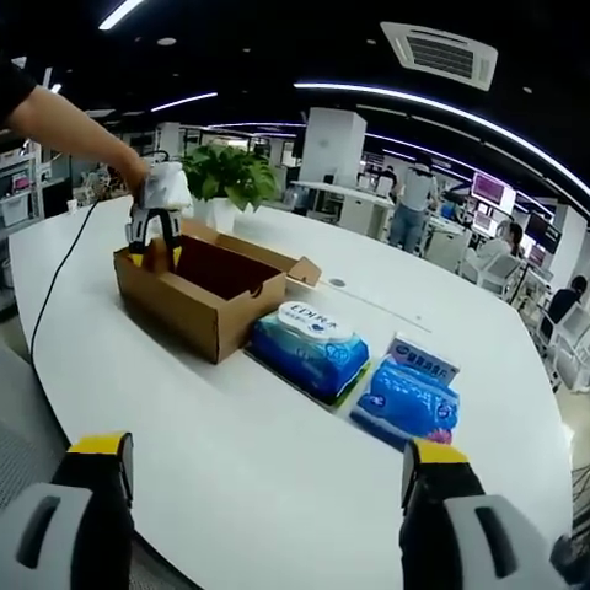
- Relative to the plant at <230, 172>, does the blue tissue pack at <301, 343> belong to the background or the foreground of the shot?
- the foreground
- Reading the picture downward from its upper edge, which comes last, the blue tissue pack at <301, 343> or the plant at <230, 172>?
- the blue tissue pack
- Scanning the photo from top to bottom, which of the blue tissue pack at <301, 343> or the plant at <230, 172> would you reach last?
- the blue tissue pack
